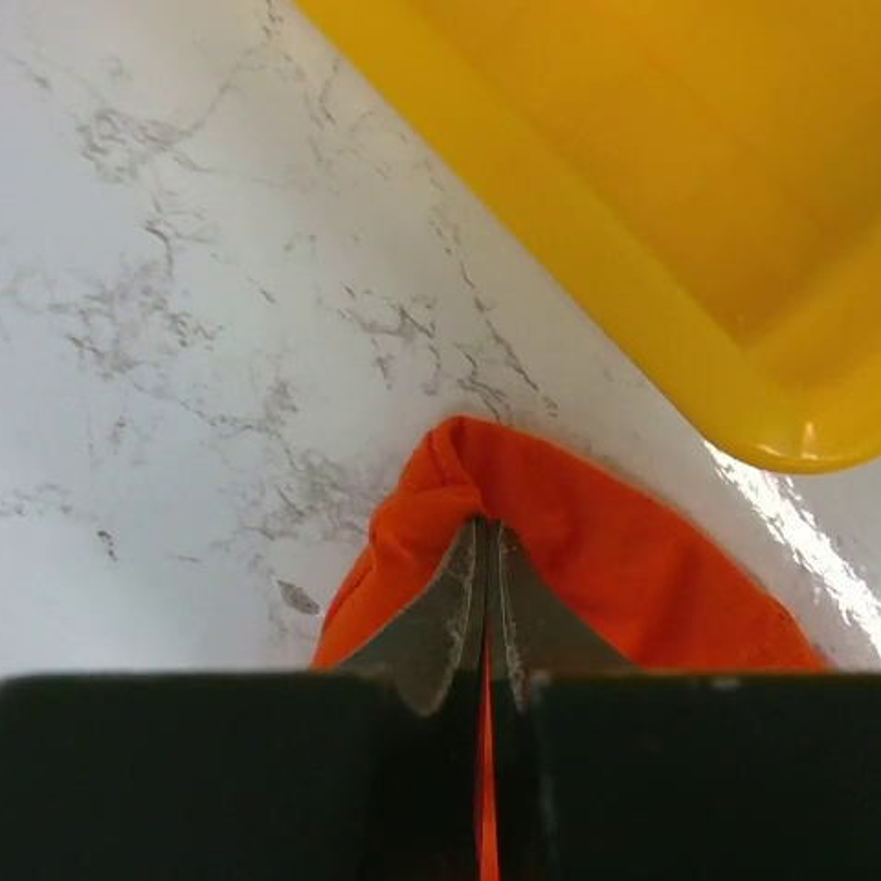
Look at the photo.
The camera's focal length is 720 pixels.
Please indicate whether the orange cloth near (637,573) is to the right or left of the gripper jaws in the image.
Right

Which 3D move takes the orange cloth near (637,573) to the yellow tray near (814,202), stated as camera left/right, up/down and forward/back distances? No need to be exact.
Right by 1 in; up by 3 in; back by 0 in

